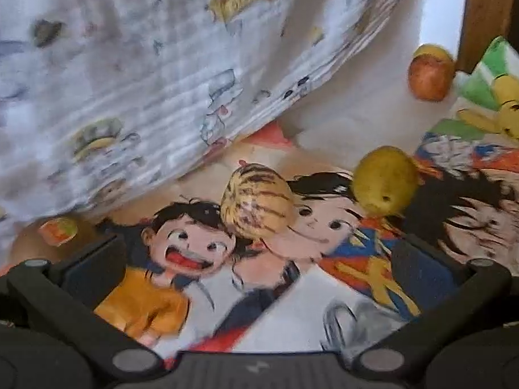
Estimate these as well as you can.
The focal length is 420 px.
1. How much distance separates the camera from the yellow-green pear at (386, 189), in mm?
It's roughly 304 mm from the lens.
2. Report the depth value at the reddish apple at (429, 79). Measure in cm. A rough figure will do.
Depth: 52 cm.
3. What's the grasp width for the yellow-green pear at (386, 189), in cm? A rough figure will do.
Looks like 5 cm.
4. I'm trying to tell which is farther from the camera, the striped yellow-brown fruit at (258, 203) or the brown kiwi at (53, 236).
Farther: the striped yellow-brown fruit
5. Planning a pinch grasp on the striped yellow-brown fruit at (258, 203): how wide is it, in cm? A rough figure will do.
It's about 5 cm across.
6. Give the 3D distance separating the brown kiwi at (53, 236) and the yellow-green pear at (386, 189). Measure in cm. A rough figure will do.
roughly 23 cm
